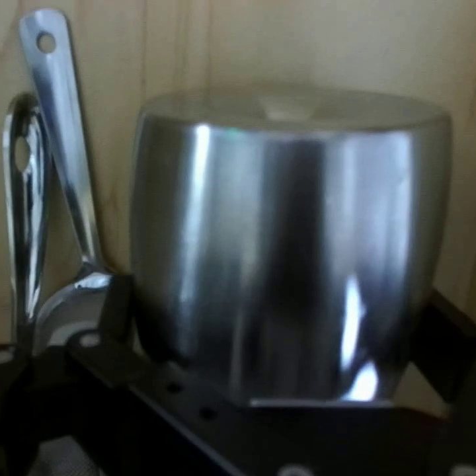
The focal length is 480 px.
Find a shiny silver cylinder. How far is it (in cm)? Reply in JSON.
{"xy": [291, 177], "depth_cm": 10.6}
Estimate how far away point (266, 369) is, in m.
0.12
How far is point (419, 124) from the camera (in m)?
0.11
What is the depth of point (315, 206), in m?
0.11
